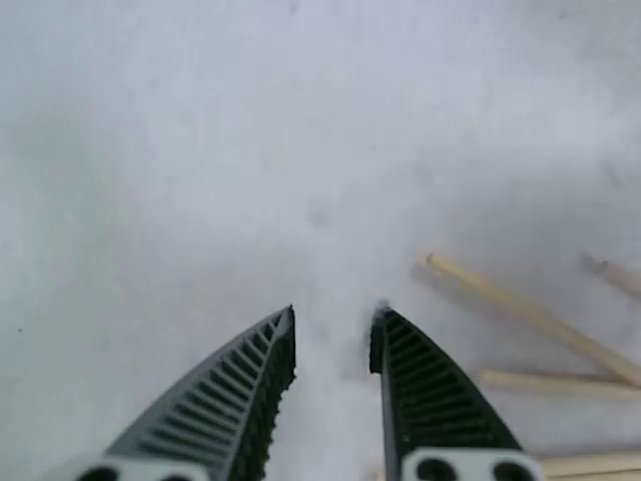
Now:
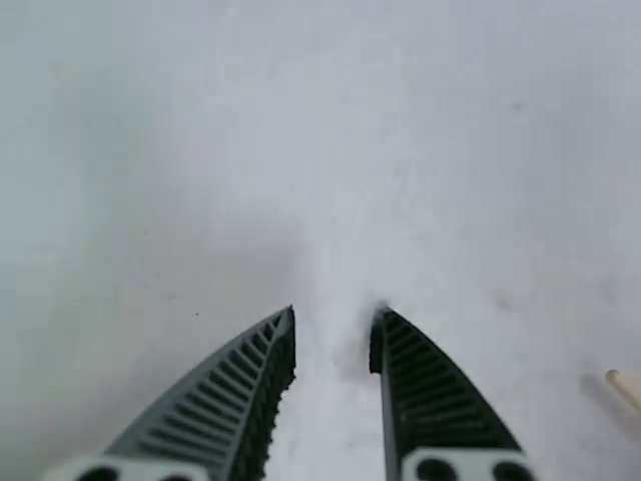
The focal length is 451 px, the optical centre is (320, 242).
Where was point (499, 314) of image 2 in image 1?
[319, 236]
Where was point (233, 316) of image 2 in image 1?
[58, 324]
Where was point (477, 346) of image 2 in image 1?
[304, 274]
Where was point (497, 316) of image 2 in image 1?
[317, 238]
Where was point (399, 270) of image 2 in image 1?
[212, 224]
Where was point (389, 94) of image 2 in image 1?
[159, 42]
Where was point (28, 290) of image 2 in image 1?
out of view
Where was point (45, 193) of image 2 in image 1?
out of view
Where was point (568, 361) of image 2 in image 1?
[393, 260]
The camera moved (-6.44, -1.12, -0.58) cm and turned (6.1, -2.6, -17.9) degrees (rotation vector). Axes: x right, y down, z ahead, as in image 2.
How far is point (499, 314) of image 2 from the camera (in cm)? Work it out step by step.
Match in image 1: (319, 236)
Lens distortion: small
Corrected for the turn = (319, 236) rotated by (-6.1, 2.6, 17.9) degrees = (334, 287)
Shift in x = 334 - 499 = -165 px
Pixels from centre = 334 - 320 = 14 px
Depth = (focal length * move right - pixels from centre * move ahead) / shift = (451 * (-6.44) - 14 * (-0.58)) / (-165) = (-2904.44 - (-8.12)) / (-165) = -2896.32 / (-165) = 17.6 cm
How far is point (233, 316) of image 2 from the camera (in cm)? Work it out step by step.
Match in image 1: (58, 324)
Lens distortion: small
Corrected for the turn = (58, 324) rotated by (-6.1, 2.6, 17.9) degrees = (61, 290)
Shift in x = 61 - 233 = -172 px
Pixels from centre = 61 - 320 = -259 px
Depth = (focal length * move right - pixels from centre * move ahead) / shift = (451 * (-6.44) - (-259) * (-0.58)) / (-172) = (-2904.44 - 150.22) / (-172) = -3054.66 / (-172) = 17.8 cm
